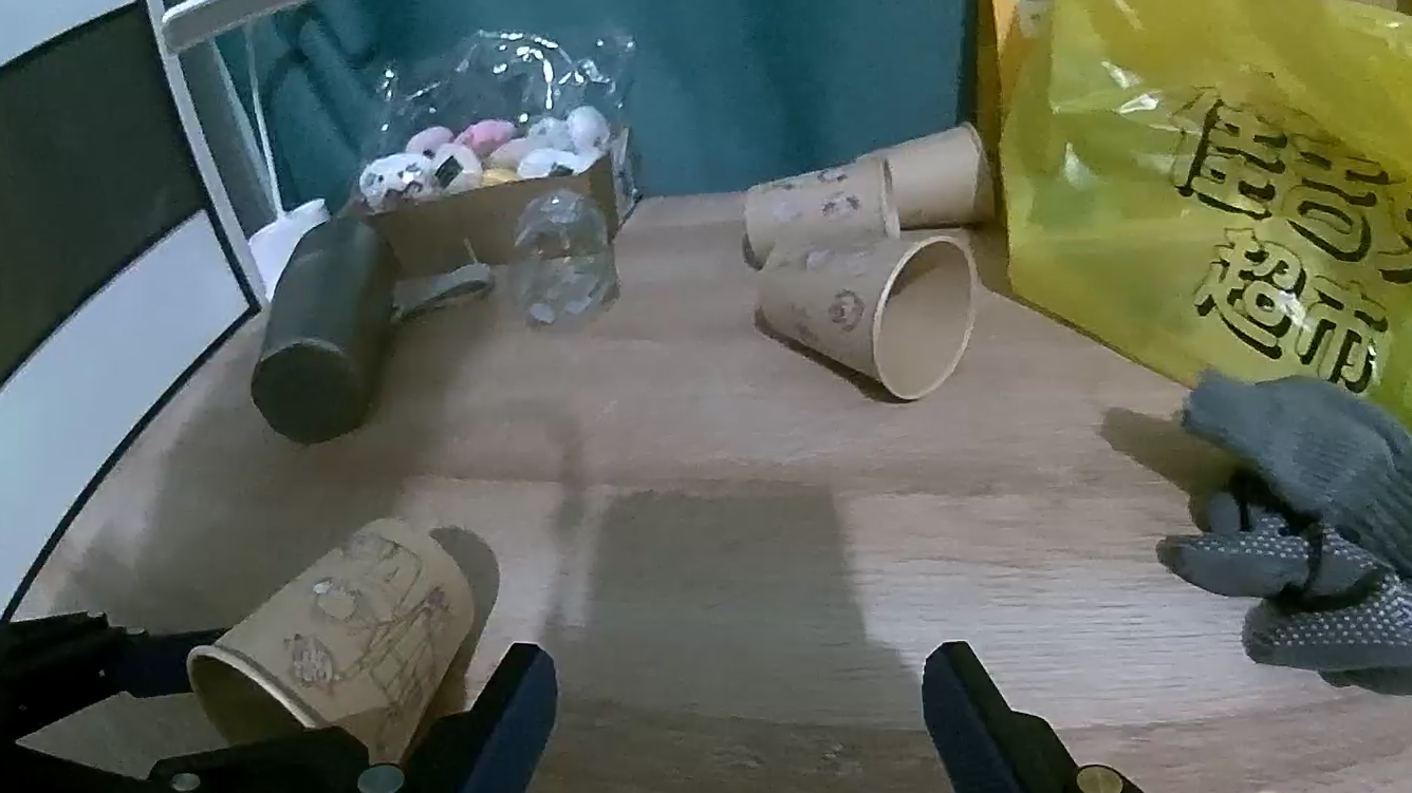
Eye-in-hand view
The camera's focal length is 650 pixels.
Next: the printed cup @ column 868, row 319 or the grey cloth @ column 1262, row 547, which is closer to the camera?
grey cloth

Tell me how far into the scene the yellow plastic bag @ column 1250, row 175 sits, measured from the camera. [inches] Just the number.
8.5

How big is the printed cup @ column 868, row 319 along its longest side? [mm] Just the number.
98

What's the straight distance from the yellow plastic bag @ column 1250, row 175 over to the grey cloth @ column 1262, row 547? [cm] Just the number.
18.7

